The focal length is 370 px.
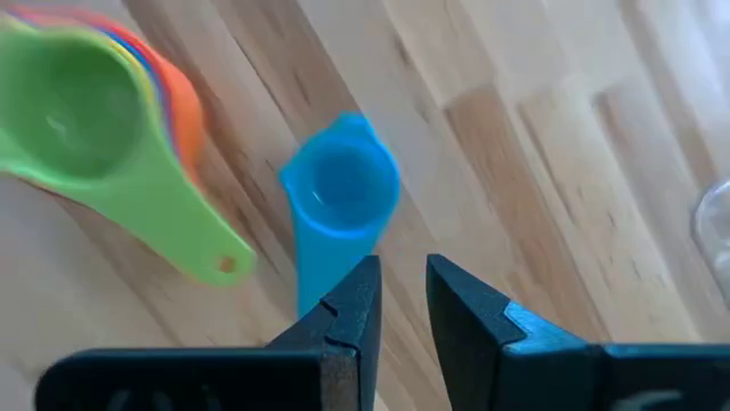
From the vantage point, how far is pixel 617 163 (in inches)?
9.88

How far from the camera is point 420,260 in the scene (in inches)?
9.76

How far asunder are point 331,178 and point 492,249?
0.396 ft

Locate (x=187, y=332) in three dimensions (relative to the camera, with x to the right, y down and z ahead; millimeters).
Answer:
(-122, 82, 240)

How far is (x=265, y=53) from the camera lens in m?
0.223

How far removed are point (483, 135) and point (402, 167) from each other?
0.057m

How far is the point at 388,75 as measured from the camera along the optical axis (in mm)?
231

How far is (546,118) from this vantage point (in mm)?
243

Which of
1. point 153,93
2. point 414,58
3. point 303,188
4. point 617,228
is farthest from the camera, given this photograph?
point 617,228

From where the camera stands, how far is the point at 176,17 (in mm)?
217

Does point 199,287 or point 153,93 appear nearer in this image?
point 153,93

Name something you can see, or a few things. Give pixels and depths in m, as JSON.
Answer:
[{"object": "small teal plastic measuring cup", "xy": [338, 195], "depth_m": 0.216}]

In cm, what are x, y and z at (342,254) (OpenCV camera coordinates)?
(-1.8, 2.7, 21.7)

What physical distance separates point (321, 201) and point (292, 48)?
9.6 centimetres

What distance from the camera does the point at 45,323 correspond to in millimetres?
232

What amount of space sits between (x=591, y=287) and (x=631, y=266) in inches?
1.29

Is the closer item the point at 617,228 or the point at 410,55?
the point at 410,55

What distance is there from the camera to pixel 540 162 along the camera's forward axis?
246 mm
